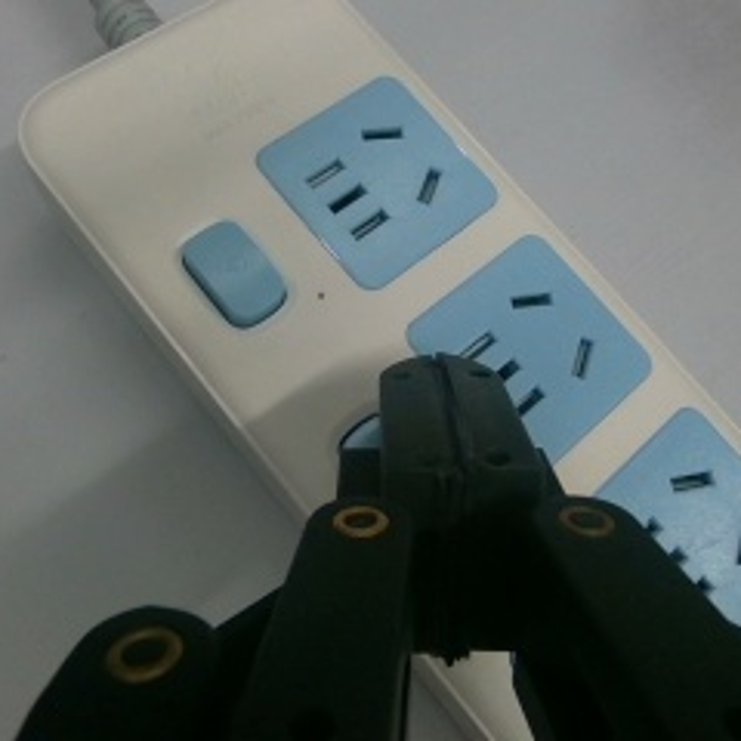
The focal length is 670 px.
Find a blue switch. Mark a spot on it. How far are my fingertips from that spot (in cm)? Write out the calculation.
Where the fingertips would meet: at (427, 415), depth ≈ 11.4 cm
Blue switch: at (230, 276), depth ≈ 11.2 cm
Forward = object depth - fingertip depth = 11.2 - 11.4 = -0.2 cm
Right of the fingertips ≈ -3.3 cm
Down from the fingertips ≈ -2.3 cm
Distance = sqrt(forward^2 + right^2 + down^2) = sqrt((-0.2)^2 + (-3.3)^2 + (-2.3)^2) = 4.0 cm
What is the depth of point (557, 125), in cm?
16.8
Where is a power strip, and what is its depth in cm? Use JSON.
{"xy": [165, 171], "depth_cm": 11.7}
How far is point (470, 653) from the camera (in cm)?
8.2
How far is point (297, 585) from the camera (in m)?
0.06
